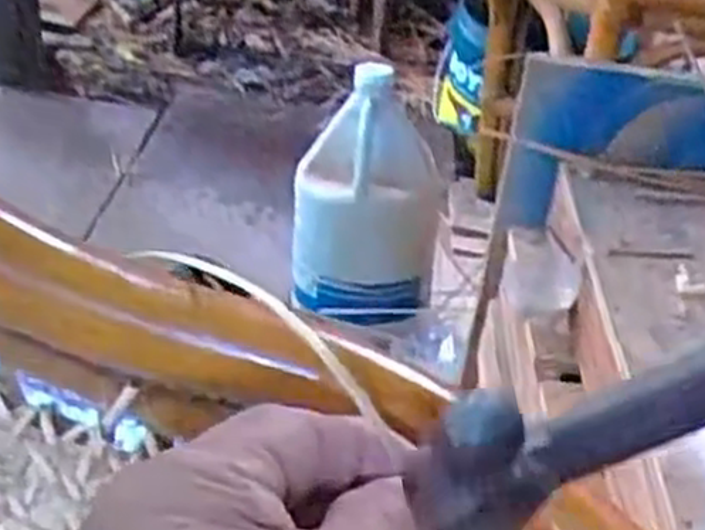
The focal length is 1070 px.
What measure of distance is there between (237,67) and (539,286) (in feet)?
5.37

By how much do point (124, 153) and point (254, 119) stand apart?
32.8 cm

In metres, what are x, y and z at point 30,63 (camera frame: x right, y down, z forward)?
(-0.560, -0.352, 1.886)

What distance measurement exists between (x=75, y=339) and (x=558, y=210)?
659 millimetres

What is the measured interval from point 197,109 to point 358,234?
709 millimetres

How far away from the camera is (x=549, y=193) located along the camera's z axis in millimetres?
930

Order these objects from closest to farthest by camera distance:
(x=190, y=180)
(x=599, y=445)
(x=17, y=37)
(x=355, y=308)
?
1. (x=599, y=445)
2. (x=355, y=308)
3. (x=190, y=180)
4. (x=17, y=37)

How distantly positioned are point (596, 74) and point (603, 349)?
26.5 centimetres

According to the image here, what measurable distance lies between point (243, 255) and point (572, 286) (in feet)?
2.33

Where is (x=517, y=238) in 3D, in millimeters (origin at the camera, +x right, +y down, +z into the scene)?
(142, -23, 918)

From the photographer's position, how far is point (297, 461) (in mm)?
221

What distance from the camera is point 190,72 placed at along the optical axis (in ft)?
7.29

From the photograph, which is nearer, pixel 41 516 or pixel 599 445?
pixel 599 445

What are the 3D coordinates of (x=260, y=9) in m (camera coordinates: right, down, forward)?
(-0.219, -0.609, 2.549)

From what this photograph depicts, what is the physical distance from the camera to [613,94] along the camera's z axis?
2.845 ft

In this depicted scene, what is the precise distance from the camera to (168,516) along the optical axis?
18.9cm

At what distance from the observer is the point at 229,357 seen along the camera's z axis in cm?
26.9

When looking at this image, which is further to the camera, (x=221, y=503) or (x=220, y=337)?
(x=220, y=337)

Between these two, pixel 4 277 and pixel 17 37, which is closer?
pixel 4 277

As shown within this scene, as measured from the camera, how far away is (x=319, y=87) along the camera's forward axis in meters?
2.20

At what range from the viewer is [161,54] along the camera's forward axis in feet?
7.42

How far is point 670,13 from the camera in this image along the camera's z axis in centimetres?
99.0

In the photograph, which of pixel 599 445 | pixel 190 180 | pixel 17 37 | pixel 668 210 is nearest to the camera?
pixel 599 445
